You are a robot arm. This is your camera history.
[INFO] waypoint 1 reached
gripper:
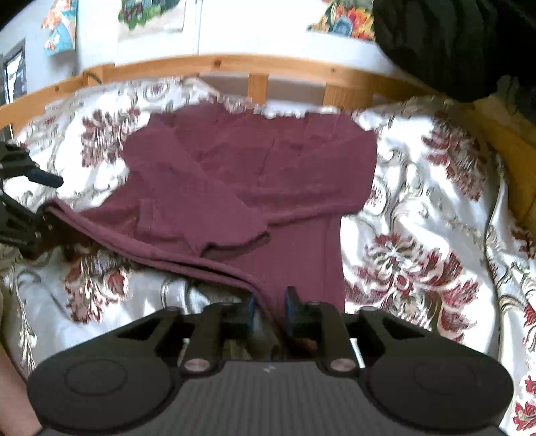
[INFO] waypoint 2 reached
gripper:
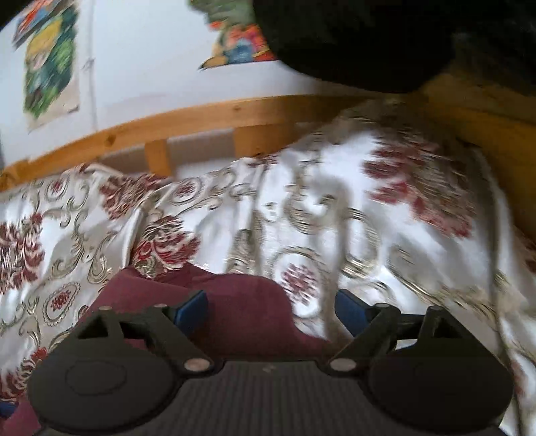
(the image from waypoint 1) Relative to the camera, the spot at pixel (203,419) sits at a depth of 3.7 cm.
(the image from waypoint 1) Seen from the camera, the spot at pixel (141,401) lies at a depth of 3.9 cm.
